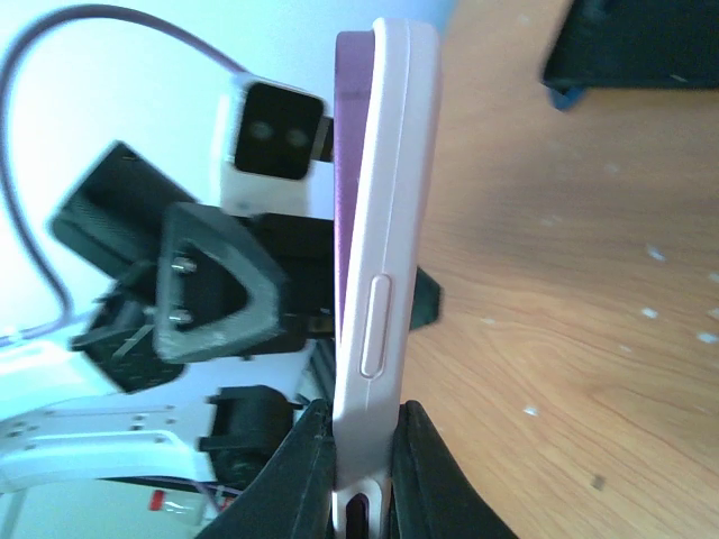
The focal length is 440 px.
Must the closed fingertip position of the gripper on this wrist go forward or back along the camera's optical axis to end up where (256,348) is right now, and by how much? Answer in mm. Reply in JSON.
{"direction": "forward", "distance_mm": 105}

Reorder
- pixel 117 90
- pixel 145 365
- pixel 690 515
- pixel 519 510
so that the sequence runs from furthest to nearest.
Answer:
pixel 117 90 → pixel 145 365 → pixel 519 510 → pixel 690 515

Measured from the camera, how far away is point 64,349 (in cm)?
30.4

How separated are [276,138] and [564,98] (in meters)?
0.230

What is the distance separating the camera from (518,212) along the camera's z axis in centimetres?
33.9

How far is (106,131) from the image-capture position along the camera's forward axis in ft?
2.016

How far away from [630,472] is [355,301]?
200 millimetres

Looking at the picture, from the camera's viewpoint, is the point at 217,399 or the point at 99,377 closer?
the point at 99,377

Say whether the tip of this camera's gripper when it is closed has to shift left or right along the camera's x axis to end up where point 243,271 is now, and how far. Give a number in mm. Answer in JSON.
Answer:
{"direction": "left", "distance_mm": 40}

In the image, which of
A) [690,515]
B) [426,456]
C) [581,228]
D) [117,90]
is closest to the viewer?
[426,456]

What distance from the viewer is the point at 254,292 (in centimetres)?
14.2

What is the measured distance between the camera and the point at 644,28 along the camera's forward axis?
259mm

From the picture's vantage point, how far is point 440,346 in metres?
0.383

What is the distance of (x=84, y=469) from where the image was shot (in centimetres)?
39.0

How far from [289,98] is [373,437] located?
0.164 metres

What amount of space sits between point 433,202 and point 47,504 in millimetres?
885

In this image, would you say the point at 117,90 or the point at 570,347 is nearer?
the point at 570,347

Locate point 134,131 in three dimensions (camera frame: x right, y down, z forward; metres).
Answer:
(-0.321, -0.194, 0.623)

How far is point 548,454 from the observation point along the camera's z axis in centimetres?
24.4

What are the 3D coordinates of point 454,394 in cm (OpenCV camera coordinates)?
(7.5, 10.0, 34.4)

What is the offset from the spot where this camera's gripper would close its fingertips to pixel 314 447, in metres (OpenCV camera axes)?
(-0.009, -0.004, -0.027)

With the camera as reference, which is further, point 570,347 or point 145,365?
point 145,365

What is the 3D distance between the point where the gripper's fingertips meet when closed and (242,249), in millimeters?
80

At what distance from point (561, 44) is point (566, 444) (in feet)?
0.914

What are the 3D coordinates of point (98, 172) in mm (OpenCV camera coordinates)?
(-149, -54, 249)

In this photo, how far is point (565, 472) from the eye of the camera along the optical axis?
23.1 cm
